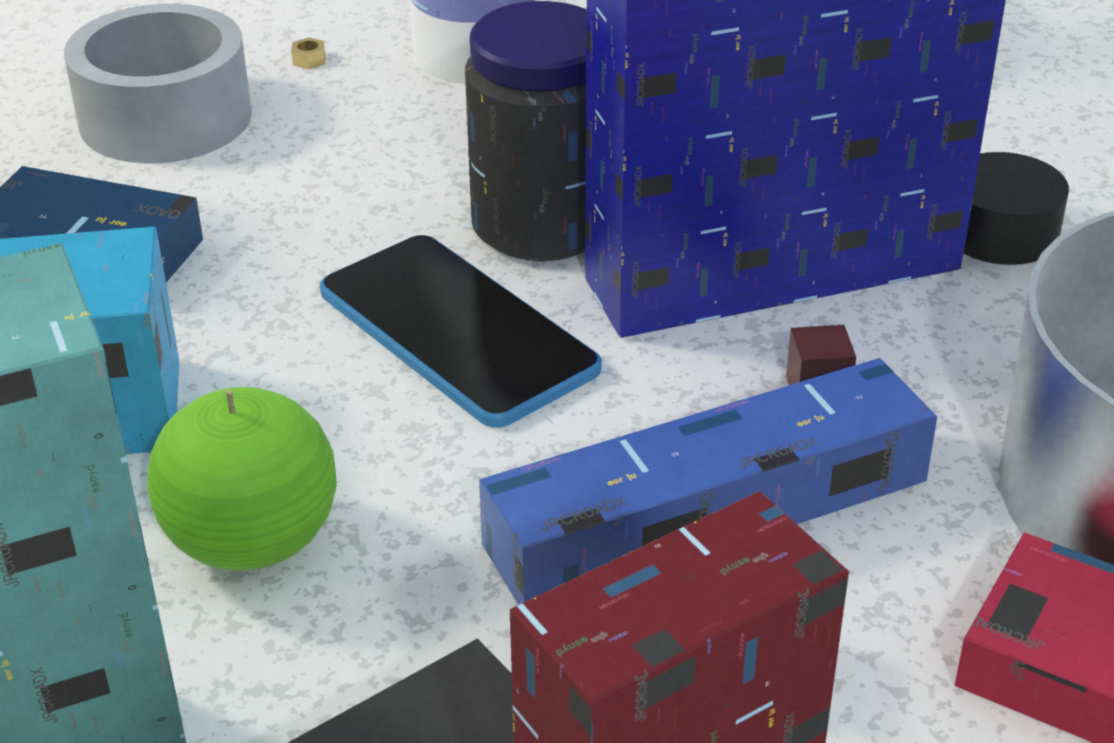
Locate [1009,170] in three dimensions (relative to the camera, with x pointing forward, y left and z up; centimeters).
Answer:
(90.0, -23.2, 10.3)

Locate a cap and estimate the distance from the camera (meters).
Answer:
(1015,209), 0.872 meters

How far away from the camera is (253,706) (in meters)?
0.66

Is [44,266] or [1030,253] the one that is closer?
[44,266]

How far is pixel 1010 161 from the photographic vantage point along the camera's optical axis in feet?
2.98

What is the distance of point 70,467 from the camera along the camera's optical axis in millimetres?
520

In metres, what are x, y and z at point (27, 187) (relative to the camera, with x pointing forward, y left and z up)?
(0.899, 0.272, 0.095)

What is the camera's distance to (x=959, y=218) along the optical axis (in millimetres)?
862

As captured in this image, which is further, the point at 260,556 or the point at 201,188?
the point at 201,188

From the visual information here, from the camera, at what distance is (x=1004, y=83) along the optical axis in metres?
1.03

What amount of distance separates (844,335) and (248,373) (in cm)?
27.7

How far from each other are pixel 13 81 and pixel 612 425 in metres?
0.47

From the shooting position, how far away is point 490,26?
85.0 cm

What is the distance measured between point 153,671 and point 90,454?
0.319 feet

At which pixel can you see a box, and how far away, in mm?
(706, 471), 708 mm

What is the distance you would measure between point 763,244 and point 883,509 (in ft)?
0.50

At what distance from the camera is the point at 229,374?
82.1 centimetres

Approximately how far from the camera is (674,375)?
0.82 m

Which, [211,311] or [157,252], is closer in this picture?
[157,252]
